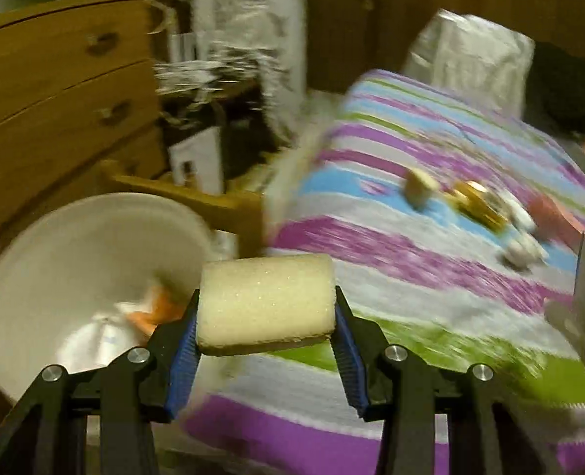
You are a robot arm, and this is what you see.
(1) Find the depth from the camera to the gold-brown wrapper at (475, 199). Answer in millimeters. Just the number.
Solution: 367
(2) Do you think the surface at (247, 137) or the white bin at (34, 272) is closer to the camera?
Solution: white bin at (34, 272)
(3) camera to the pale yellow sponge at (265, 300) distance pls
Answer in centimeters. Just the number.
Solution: 10.0
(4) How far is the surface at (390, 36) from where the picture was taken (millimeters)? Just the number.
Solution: 1671
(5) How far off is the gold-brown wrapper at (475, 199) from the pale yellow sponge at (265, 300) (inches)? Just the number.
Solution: 15.1
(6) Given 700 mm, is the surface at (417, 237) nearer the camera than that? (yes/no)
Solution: yes
